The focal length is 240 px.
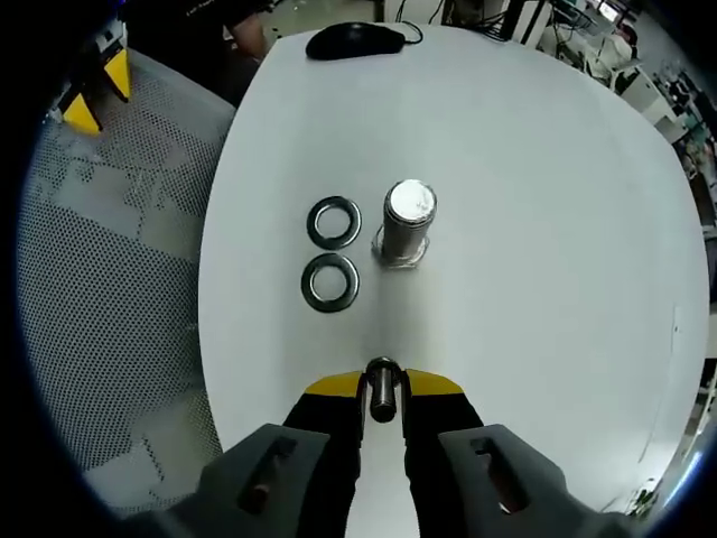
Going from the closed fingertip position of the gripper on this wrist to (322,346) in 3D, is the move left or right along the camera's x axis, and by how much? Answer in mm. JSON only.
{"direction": "left", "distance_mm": 40}

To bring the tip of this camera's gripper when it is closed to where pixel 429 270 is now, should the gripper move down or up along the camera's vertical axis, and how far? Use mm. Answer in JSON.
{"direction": "up", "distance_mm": 55}

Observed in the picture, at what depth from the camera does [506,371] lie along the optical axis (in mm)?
125

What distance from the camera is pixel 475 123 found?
156 mm

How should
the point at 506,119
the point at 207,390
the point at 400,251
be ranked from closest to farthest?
the point at 400,251
the point at 207,390
the point at 506,119

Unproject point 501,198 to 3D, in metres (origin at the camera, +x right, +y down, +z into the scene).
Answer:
(0.093, -0.050, 0.144)

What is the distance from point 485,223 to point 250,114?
0.233 metres

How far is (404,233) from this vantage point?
8.7 centimetres

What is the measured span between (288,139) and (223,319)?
148 mm

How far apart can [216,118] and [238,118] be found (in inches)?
1.03

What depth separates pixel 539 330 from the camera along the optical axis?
0.128 metres

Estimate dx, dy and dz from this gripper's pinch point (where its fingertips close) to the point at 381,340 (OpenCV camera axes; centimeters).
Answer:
(-0.5, -1.4, 0.6)

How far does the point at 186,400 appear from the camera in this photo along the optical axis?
143mm

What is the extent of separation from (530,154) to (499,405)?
0.197 metres

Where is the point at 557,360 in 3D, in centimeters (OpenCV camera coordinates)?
(13.7, 6.7, 12.3)

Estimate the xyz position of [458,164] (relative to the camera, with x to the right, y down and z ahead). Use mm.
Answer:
(64, -76, 150)

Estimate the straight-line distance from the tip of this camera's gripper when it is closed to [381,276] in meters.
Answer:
0.053

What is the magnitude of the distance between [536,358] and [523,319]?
3.1cm

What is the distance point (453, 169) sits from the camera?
14.9cm

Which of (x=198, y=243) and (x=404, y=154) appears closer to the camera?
(x=404, y=154)

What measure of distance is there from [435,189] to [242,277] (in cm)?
14.4

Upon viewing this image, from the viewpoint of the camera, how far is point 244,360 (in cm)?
13.7

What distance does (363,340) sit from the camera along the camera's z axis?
135 millimetres

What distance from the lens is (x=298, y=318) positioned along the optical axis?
5.48 inches

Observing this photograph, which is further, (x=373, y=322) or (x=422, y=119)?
(x=422, y=119)

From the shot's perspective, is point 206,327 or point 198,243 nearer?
point 206,327

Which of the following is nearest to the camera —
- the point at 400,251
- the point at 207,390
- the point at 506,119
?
the point at 400,251
